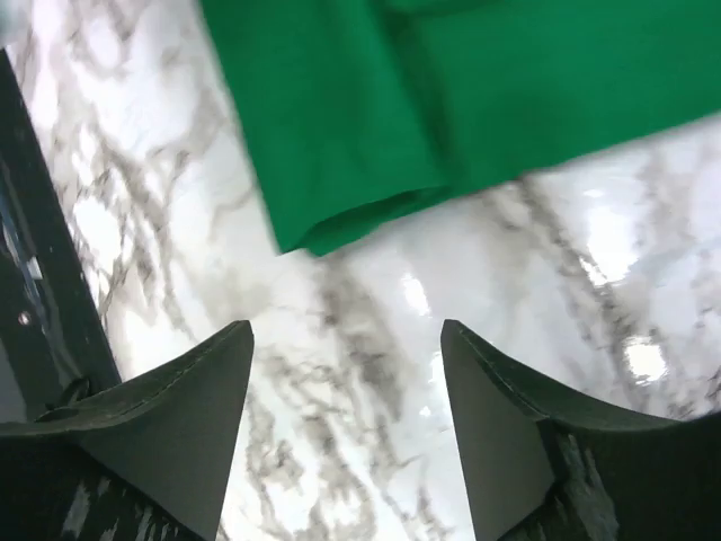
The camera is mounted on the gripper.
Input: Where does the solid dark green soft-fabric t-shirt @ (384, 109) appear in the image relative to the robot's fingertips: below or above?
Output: above
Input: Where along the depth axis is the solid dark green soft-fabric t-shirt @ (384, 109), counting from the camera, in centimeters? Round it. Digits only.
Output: 20
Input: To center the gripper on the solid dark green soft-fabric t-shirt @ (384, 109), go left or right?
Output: right
